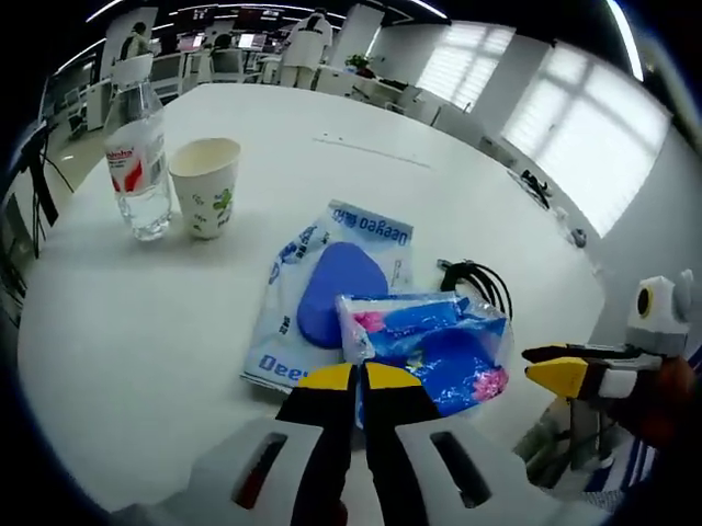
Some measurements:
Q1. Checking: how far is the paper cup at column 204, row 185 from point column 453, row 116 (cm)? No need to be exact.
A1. about 215 cm

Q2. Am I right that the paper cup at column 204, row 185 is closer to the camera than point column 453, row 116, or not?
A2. yes

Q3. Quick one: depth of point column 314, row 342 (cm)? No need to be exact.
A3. about 17 cm

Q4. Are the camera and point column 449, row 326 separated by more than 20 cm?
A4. no

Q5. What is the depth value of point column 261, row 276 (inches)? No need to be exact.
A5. about 8 in

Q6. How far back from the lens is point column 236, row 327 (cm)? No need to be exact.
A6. about 16 cm

